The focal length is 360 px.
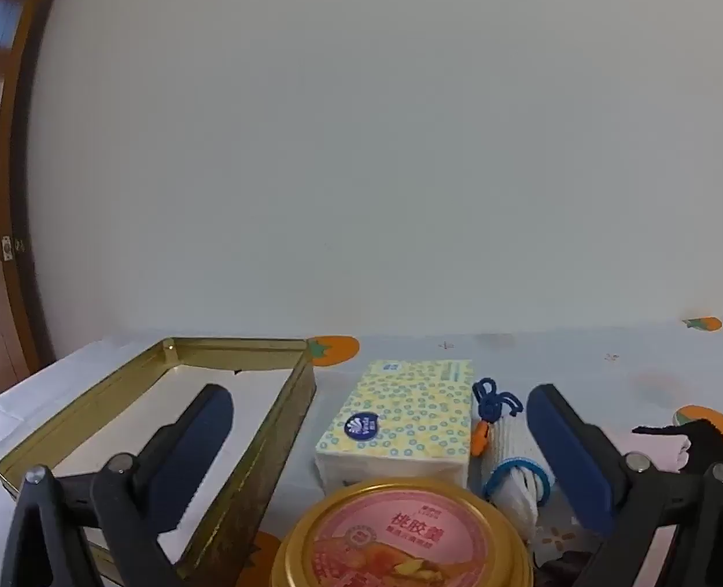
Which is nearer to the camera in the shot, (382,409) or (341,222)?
(382,409)

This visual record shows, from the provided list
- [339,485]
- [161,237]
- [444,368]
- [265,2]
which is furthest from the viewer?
[161,237]

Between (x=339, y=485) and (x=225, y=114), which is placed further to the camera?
(x=225, y=114)

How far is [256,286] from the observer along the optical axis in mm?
473

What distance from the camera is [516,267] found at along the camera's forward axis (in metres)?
0.40

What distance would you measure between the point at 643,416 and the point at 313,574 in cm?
30.2

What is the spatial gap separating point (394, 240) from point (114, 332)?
0.55 metres

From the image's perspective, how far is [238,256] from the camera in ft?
1.52

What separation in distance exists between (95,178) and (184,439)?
24.50 inches

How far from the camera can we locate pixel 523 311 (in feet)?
1.37

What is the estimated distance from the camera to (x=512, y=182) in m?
0.37

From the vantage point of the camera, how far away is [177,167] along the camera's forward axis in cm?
43.6

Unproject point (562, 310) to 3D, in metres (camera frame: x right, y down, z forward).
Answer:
(0.260, 0.023, 0.408)

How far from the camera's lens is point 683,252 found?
1.134 ft

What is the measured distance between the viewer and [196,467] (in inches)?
3.18

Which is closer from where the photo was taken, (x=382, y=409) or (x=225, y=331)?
(x=382, y=409)

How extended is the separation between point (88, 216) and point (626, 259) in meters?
0.86

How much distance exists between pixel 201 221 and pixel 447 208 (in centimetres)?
33.1

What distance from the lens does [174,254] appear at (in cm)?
48.2

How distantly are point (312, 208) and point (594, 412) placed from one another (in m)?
0.38

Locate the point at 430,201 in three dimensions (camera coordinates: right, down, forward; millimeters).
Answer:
(78, -106, 393)

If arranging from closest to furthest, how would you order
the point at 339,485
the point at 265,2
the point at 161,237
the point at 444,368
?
the point at 339,485 → the point at 444,368 → the point at 265,2 → the point at 161,237

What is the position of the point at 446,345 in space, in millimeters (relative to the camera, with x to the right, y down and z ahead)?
(103, 64, 423)
